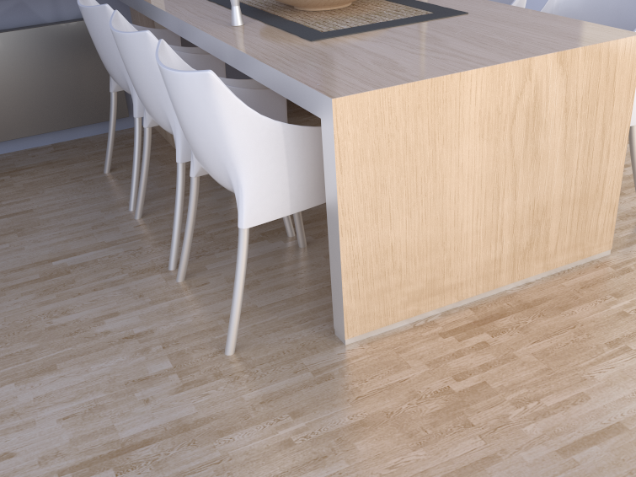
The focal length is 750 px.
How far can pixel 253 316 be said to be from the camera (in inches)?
90.0

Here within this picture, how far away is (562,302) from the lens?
2245mm

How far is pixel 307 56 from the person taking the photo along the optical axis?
85.7 inches

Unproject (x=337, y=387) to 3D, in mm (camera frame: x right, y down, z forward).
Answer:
(51, 392, 1955)

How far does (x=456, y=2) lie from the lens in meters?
2.73

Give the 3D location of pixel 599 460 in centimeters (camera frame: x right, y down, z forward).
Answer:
(64, 50, 167)

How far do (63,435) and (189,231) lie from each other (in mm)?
802

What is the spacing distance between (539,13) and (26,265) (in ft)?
6.47

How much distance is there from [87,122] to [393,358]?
2.41m

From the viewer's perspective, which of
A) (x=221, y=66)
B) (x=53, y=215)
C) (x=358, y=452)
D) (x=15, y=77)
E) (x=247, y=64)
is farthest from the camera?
(x=15, y=77)

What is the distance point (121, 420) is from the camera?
189 centimetres

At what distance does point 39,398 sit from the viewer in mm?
1993

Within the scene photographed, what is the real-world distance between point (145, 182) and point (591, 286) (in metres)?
1.67

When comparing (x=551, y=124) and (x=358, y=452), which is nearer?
(x=358, y=452)

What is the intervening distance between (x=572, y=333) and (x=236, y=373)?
95 centimetres

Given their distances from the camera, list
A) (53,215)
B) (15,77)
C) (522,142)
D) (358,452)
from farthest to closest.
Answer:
(15,77) → (53,215) → (522,142) → (358,452)

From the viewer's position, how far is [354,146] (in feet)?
6.14

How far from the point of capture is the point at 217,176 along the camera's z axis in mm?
2047

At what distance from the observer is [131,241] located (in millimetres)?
2798

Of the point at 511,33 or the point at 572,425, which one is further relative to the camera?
the point at 511,33

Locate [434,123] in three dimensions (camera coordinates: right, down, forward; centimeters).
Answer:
(30, -30, 195)

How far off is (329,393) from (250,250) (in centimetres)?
86

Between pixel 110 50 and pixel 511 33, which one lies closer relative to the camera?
pixel 511 33
